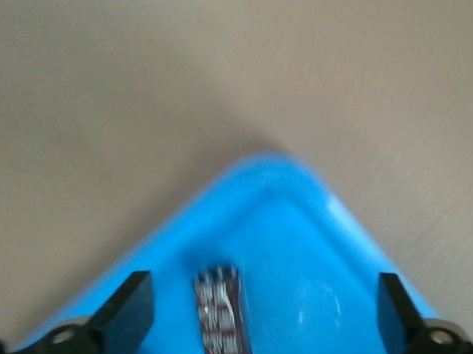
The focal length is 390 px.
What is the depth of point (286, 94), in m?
0.247
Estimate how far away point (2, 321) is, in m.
0.251
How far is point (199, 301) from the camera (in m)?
0.229
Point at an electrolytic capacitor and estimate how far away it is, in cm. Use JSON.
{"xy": [222, 325], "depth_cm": 22.8}
